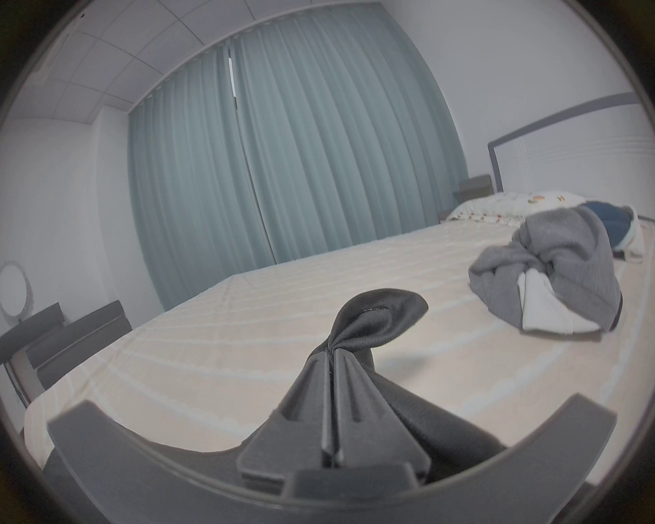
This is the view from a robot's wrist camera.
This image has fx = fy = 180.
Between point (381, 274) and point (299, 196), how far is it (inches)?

40.2 inches

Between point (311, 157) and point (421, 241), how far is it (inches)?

39.2 inches

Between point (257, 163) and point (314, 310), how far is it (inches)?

52.5 inches

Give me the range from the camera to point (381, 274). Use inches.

17.4 inches

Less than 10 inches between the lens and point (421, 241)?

Nope

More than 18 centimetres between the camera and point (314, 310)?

Yep

